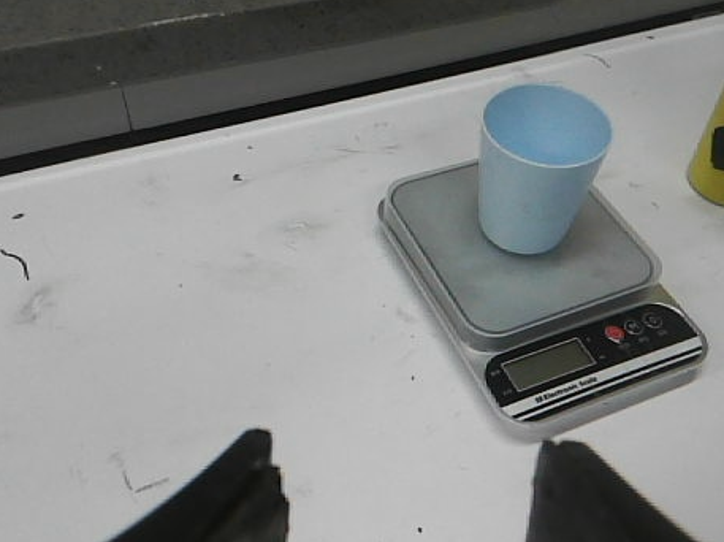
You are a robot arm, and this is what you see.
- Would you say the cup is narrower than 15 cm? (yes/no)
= Yes.
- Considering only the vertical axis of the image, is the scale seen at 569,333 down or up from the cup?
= down
